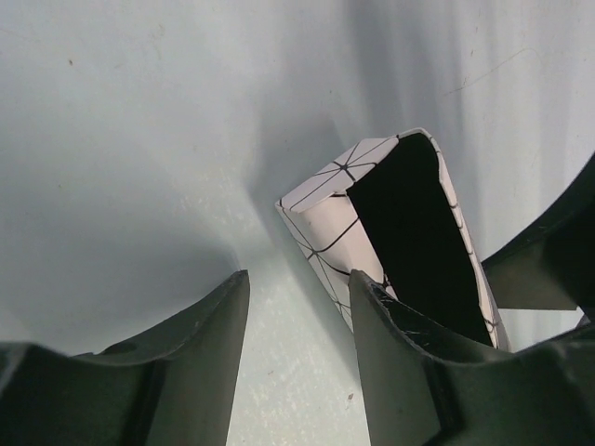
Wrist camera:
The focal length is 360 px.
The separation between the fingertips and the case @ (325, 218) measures 27 mm.
